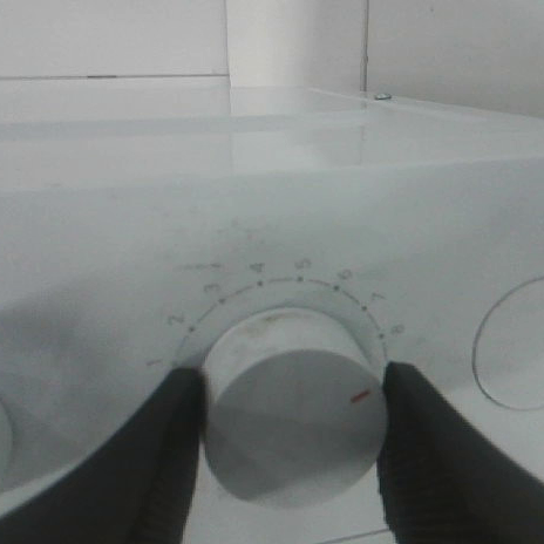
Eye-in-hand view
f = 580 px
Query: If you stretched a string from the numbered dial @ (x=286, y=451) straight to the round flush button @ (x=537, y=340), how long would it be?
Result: 6.8 centimetres
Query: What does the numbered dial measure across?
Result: About 3.4 centimetres.
